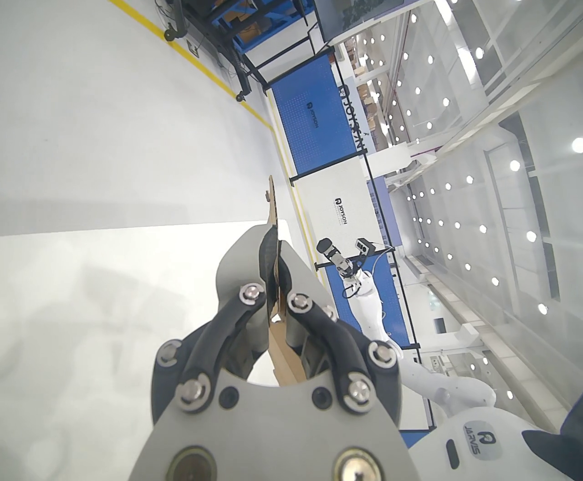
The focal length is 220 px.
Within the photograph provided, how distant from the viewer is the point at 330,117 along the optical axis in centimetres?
309.6

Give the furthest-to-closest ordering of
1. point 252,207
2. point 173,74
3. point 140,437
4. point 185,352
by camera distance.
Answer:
point 252,207, point 173,74, point 140,437, point 185,352

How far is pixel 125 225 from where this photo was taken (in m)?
0.927

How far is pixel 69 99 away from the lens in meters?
0.809

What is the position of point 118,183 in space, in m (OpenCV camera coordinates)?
(-0.707, -0.270, 0.937)

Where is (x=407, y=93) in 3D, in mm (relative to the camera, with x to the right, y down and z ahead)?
(3316, -3871, 5339)

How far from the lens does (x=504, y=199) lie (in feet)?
12.407

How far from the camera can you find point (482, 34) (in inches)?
114.19

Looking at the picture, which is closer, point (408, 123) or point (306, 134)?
point (306, 134)

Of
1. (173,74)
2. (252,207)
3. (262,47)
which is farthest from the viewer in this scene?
(262,47)

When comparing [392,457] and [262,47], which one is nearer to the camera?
[392,457]

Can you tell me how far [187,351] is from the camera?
2.94 inches

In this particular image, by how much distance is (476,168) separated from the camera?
14.122 feet

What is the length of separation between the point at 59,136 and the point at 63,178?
0.173 meters

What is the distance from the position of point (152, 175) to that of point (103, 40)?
0.735 m

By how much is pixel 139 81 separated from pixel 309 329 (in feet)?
5.430

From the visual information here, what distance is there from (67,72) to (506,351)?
7.094 metres

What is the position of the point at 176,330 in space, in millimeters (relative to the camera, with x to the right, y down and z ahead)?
(-167, 141, 350)

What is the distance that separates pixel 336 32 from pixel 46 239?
298.8 centimetres

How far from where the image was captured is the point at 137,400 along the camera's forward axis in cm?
26.5

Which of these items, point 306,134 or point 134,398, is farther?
point 306,134

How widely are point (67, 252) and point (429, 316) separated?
7.014 metres

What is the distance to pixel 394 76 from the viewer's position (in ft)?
17.452
